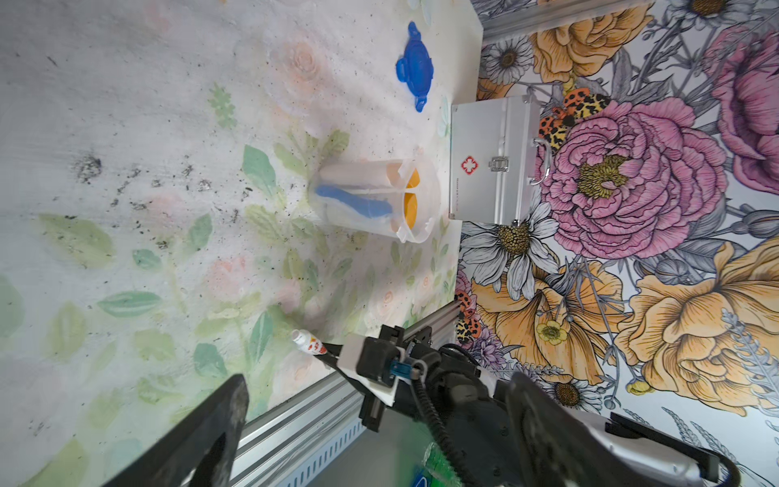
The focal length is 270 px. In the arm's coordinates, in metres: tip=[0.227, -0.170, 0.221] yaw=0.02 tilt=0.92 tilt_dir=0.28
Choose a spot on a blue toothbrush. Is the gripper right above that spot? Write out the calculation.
Blue toothbrush: at (354, 204)
Spot straight below the gripper: (172, 257)
Offset right in the picture ~ 0.146 m
Offset up in the picture ~ 0.029 m
Picture right, in the arm's axes = (cos(yaw), sin(yaw)) = (cos(0.02), sin(0.02)) = (1.000, 0.020)
Picture up, in the arm's axes = (-sin(yaw), cos(yaw)) = (-0.020, 1.000)
Move = offset right * picture right + offset up * picture up = 0.146 * (1.000, 0.020) + 0.029 * (-0.020, 1.000) = (0.145, 0.032) m
Goal = tip + move = (0.227, -0.170) + (0.145, 0.032) = (0.372, -0.138) m
Length of the move = sqrt(0.145**2 + 0.032**2) = 0.148 m
Lined up (within 0.02 m)? 0.148 >= 0.02, so no
